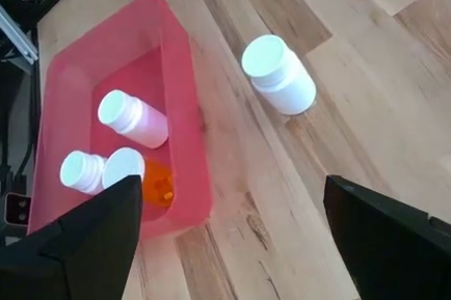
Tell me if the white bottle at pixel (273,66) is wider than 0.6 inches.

yes

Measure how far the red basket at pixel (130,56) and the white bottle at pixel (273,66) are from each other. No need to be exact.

10 inches

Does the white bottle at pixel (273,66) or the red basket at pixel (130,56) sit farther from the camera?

the red basket

